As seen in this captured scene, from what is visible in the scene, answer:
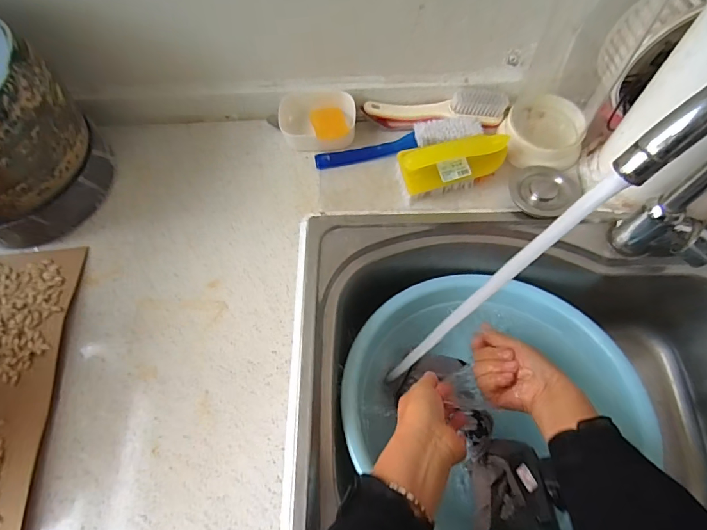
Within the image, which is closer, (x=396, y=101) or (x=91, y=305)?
(x=91, y=305)

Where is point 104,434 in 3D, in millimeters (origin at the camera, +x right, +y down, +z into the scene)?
(-269, 183, 452)

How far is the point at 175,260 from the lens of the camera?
1.760 feet

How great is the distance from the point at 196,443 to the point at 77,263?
0.287m

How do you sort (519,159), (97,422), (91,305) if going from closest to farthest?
(97,422)
(91,305)
(519,159)

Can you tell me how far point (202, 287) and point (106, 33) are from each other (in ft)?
1.644

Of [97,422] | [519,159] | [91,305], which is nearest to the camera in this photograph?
[97,422]

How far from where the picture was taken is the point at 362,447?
0.470 meters

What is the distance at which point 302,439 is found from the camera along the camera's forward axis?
437 millimetres

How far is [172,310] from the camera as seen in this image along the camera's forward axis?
20.10 inches

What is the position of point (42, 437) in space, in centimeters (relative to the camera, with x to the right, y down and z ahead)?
(-33.2, 18.4, 44.8)

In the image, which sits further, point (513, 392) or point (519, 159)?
point (519, 159)

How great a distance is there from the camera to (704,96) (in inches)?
9.45

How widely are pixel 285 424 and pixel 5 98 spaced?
0.448m

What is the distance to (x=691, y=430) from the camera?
56.2 centimetres

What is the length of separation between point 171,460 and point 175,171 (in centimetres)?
38.0

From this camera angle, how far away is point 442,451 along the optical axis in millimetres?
369

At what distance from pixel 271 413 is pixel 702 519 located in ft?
1.207

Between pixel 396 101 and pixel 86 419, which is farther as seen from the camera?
pixel 396 101

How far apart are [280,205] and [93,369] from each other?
29.6 centimetres

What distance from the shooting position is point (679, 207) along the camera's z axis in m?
0.431

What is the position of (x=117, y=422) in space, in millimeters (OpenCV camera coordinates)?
(-257, 171, 456)

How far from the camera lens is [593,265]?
1.740 feet
